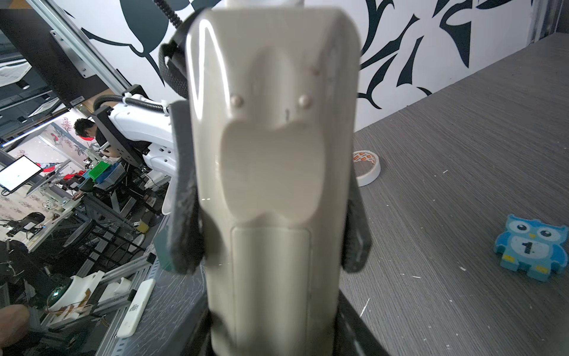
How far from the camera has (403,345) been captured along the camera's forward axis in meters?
0.259

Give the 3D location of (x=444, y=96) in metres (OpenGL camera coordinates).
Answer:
(0.441, 0.200, -0.507)

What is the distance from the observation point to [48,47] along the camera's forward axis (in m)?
0.529

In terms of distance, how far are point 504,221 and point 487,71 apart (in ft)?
1.342

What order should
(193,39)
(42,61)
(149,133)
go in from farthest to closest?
(42,61), (149,133), (193,39)

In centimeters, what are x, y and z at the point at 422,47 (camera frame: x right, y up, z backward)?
(40.7, 33.4, -53.4)

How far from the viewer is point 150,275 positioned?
0.640 m

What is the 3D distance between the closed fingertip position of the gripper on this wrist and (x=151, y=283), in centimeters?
65.4

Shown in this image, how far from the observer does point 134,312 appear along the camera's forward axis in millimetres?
544

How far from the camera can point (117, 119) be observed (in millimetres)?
321

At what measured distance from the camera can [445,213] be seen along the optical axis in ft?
1.091

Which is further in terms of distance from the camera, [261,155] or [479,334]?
[479,334]

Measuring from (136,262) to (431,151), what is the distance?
91.7cm

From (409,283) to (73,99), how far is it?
3.028 feet

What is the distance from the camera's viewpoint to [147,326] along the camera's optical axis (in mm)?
504

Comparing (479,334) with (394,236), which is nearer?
(479,334)

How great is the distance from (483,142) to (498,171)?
0.241 feet

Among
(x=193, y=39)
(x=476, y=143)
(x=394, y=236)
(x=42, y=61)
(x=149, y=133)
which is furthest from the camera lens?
(x=42, y=61)

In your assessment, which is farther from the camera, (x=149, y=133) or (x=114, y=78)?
(x=114, y=78)

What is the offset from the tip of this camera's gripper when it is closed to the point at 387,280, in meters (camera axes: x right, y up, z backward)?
(0.185, -0.098, -0.220)

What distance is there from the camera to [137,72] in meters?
0.566

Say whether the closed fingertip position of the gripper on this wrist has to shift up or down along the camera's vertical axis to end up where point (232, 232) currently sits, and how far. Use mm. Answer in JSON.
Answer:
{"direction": "up", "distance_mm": 36}

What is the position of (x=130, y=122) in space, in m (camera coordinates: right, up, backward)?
(-0.222, 0.086, -0.316)

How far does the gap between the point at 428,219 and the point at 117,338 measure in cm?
78.0

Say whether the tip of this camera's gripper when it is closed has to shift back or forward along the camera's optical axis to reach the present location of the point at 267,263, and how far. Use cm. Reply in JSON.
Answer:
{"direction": "back", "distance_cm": 3.2}

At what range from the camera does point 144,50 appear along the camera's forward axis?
53.6 centimetres
